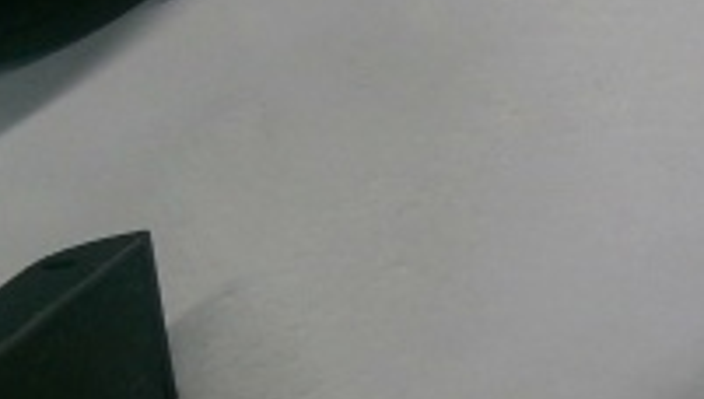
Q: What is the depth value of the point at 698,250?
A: 10.1 cm
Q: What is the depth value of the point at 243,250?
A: 10.9 cm
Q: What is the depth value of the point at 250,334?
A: 10.3 cm
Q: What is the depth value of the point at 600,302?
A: 9.9 cm
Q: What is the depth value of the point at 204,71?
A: 12.6 cm
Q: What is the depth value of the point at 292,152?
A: 11.7 cm
